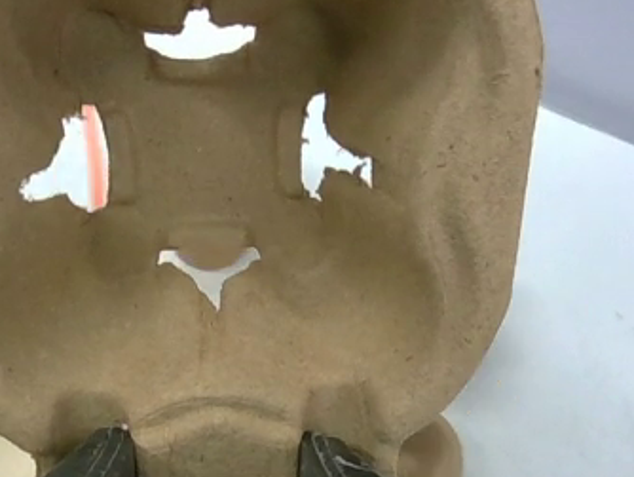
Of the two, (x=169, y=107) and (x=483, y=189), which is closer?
(x=483, y=189)

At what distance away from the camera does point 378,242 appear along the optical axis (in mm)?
137

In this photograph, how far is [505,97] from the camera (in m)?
0.12

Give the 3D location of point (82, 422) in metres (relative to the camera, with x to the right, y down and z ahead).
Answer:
(-0.042, 0.033, 0.129)

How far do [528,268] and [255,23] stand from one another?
0.53 metres

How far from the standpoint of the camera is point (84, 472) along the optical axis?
0.349 feet

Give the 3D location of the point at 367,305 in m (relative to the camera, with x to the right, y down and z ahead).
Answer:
(0.009, 0.012, 0.141)

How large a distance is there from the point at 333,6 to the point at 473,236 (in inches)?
1.82

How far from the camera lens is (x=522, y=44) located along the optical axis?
0.12m

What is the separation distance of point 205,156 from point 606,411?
0.51m

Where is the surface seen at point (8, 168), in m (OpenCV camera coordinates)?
(-0.053, -0.012, 0.126)

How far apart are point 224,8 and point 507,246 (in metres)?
0.06

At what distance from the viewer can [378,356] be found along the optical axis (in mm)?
135

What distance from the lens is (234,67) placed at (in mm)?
145

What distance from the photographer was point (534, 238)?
0.65 metres

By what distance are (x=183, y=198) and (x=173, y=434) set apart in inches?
1.89

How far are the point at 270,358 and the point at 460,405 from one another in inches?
17.87

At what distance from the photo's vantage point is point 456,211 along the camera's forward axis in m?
0.12

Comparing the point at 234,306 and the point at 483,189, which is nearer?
the point at 483,189

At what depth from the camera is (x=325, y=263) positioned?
0.15 m
